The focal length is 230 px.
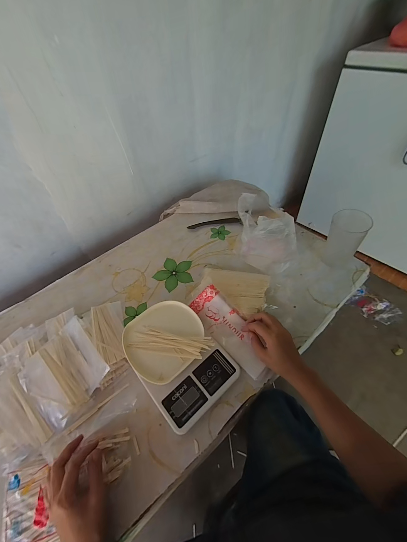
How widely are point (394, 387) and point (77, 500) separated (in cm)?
122.7

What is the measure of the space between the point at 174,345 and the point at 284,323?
0.794ft

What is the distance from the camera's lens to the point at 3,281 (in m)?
0.72

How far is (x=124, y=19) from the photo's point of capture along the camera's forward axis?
0.54 meters

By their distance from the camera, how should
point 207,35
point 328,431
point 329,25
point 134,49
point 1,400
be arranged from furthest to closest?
point 329,25 > point 207,35 > point 134,49 > point 1,400 > point 328,431

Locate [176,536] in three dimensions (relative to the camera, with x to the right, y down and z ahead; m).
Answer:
(-0.094, 0.911, 0.781)

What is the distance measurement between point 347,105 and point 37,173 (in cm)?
117.9

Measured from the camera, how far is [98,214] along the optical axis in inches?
31.33

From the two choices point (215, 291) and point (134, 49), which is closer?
point (215, 291)

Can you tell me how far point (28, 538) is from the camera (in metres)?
0.34

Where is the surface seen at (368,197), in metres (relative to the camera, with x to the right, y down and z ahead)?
(0.789, -0.351, 1.090)

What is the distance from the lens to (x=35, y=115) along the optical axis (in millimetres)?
545

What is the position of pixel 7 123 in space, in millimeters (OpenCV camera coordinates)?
(-452, -341, 525)

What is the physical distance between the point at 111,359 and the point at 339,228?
592 millimetres

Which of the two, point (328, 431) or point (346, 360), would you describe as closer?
point (328, 431)

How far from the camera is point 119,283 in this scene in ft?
2.01

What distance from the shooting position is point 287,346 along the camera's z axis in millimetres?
425

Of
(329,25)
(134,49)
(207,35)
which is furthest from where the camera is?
(329,25)

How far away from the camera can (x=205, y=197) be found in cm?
75.6

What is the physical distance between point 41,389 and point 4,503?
16.2 cm

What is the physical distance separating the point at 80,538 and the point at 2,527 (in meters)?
0.16

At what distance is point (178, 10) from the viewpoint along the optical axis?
0.59 metres
